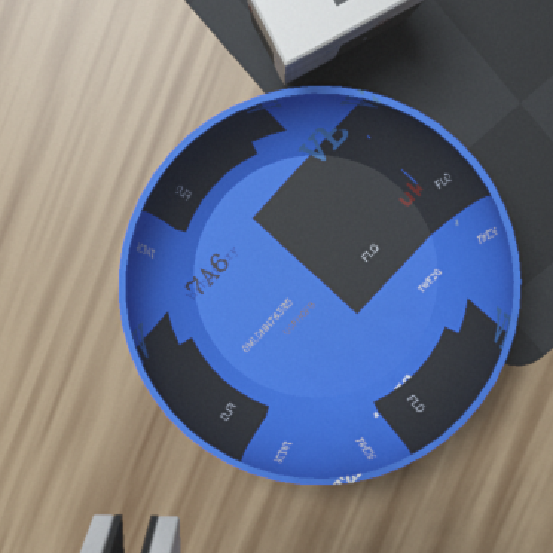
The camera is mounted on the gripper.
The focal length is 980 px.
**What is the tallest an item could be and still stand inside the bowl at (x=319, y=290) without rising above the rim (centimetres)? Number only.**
3.2

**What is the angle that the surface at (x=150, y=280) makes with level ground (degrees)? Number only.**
58

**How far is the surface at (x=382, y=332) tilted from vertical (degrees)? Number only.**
90

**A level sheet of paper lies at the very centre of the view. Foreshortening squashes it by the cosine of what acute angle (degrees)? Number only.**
7

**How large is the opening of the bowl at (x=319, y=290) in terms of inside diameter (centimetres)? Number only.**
12.0

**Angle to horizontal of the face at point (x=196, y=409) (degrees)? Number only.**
65

